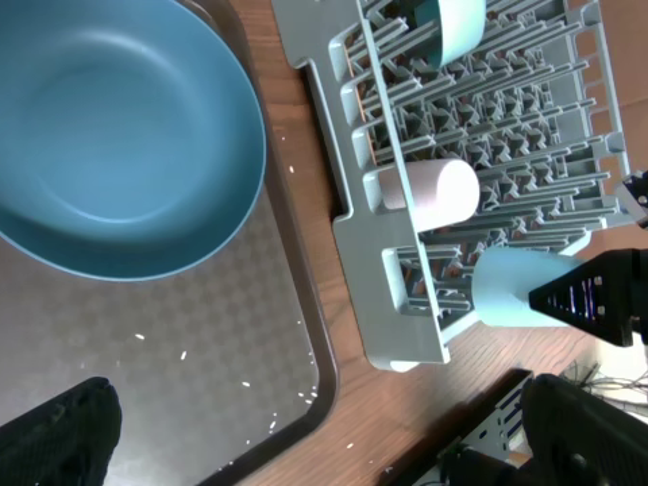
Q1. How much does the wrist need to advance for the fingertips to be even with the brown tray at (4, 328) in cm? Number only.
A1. 15.7

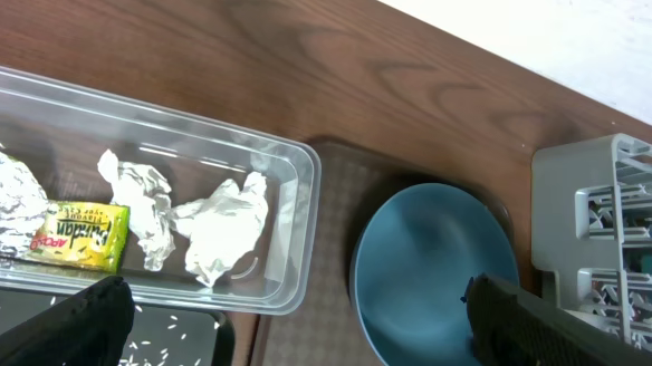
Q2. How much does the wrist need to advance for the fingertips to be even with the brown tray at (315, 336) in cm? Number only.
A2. 17.9

